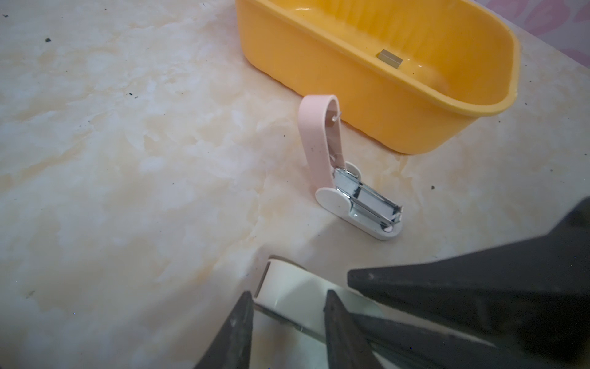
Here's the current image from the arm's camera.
In the tool frame, what's the up-or-down component of the offset to the open pink stapler at x=319, y=137 from the tool axis? Report lengths in centimetres. up 6.0
do i go right to grab the open pink stapler at x=319, y=137? (yes/no) Yes.
how far is the hand from the yellow tray at x=351, y=80 at the finger tips
Report lengths in centimetres. Just the number. 14.6
Work out where to send the fingers, relative to themselves, to reach the white stapler at x=287, y=284. Report lengths in centimetres. right 0.1, up 0.0, forward 0.9
how far do the fingers have to go forward to get to the open pink stapler at x=319, y=137
Report lengths in centimetres. Just the number. 4.6
